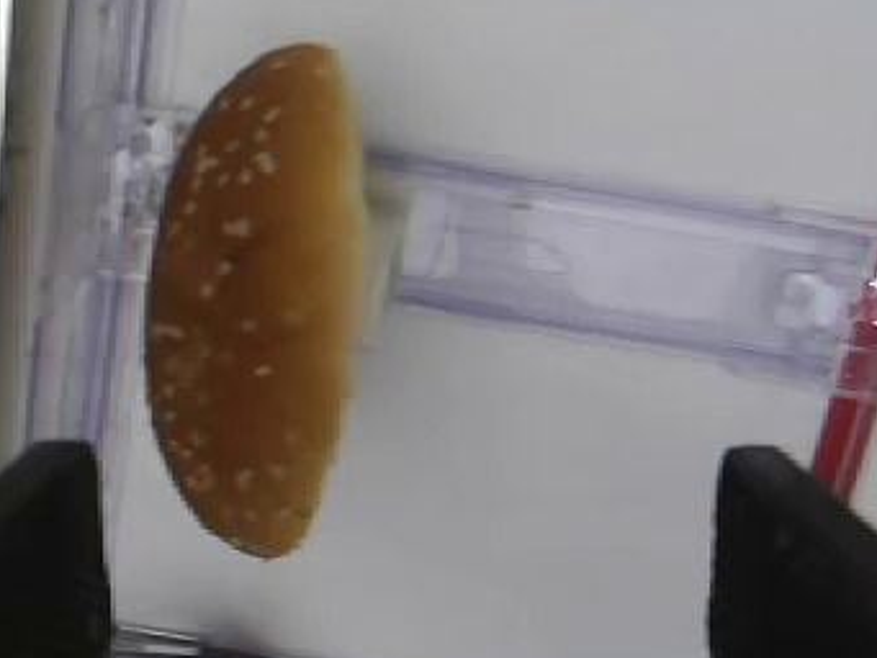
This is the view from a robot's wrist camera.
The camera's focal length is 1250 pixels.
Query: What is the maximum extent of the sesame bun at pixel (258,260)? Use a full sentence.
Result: The longest side of the sesame bun at pixel (258,260) is approximately 3.2 in.
